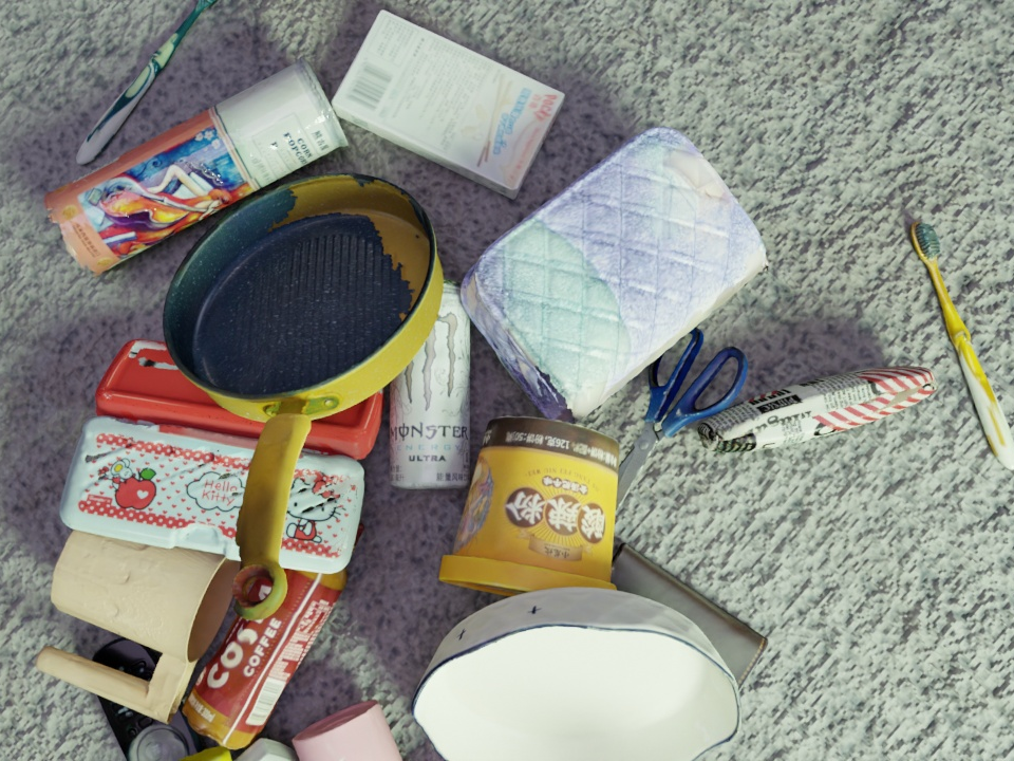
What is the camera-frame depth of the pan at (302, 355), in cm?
60.8
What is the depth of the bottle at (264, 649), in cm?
68.4
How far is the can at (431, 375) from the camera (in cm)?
69.6
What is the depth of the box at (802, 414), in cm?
67.9
